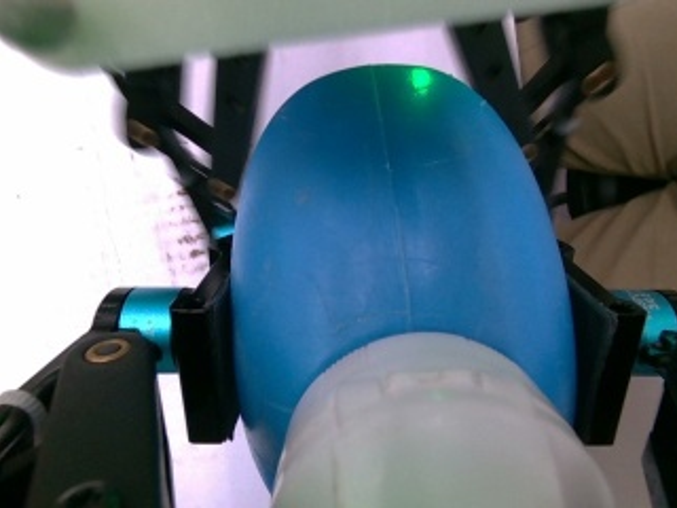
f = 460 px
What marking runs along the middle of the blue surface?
A thin, faint seam line runs along the middle of the blue surface.
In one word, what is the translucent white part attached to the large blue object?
Cap
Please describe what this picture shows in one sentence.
A blue plastic container with a translucent white cap is held between the two black jaws of a gripper, above a pale surface.
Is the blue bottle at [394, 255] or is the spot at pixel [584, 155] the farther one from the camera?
the spot at pixel [584, 155]
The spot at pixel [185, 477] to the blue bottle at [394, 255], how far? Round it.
around 35 cm
